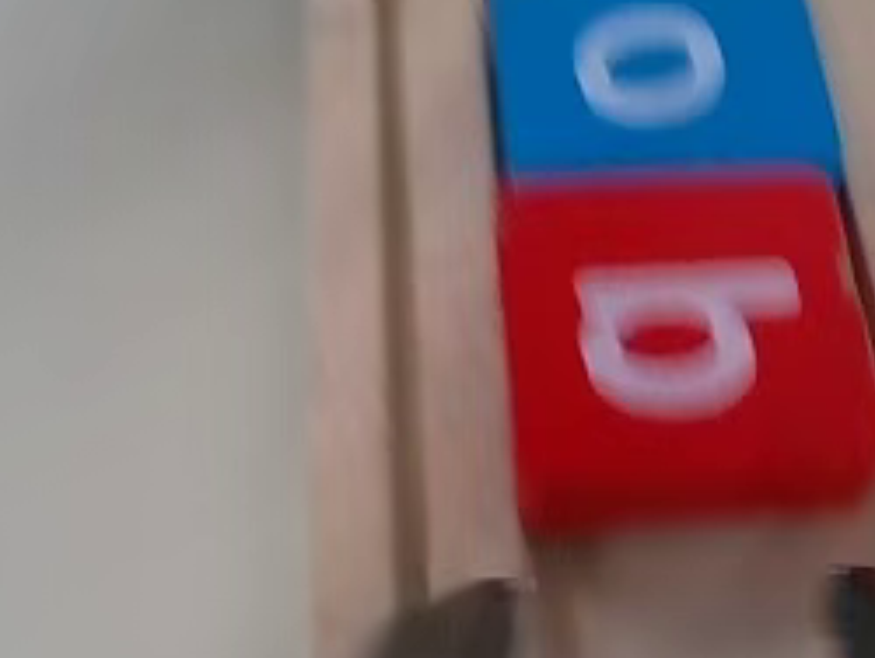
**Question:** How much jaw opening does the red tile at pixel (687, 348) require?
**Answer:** Roughly 3.0 centimetres.

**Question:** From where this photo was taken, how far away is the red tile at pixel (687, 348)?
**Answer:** Roughly 11.4 centimetres.

